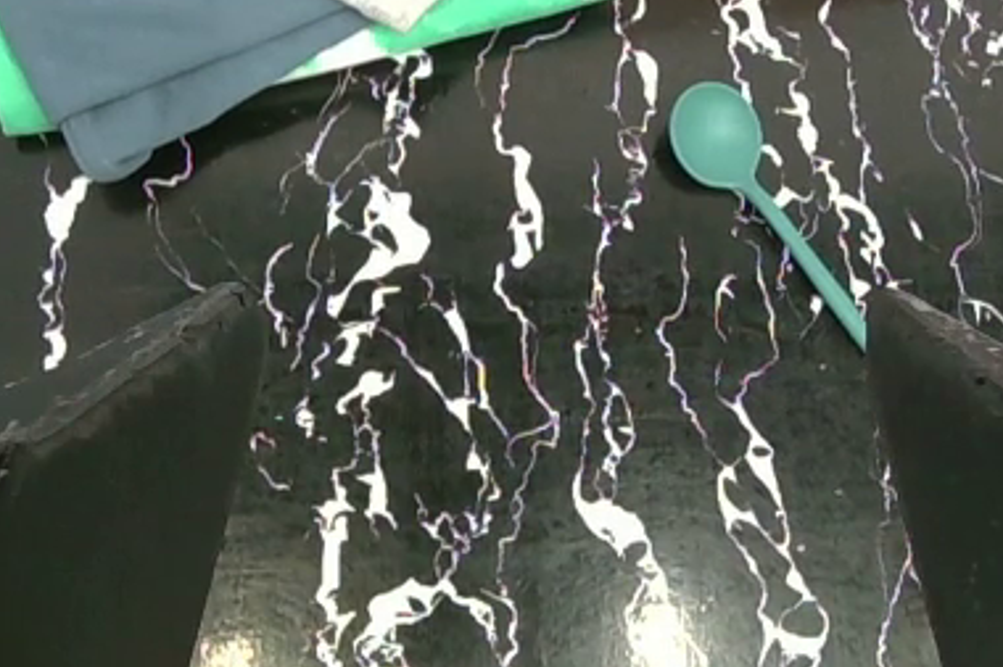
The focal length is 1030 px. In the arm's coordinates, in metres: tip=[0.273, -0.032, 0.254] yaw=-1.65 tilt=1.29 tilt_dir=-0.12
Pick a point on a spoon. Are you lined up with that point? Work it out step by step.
Spoon: at (716, 138)
Going straight down, the gripper lands at: (482, 514)
Offset right in the image ~ 0.089 m
Offset up in the image ~ 0.152 m
Image right, in the arm's axes = (cos(yaw), sin(yaw)) = (cos(-1.65), sin(-1.65)) = (-0.079, -0.997)
Image up, in the arm's axes = (-sin(yaw), cos(yaw)) = (0.997, -0.079)
Move = offset right * image right + offset up * image up = 0.089 * (-0.079, -0.997) + 0.152 * (0.997, -0.079) = (0.145, -0.101) m
Target = tip + move = (0.273, -0.032) + (0.145, -0.101) = (0.418, -0.133) m
Length of the move = sqrt(0.145**2 + (-0.101)**2) = 0.177 m
Lined up (within 0.02 m)? 0.177 >= 0.02, so no
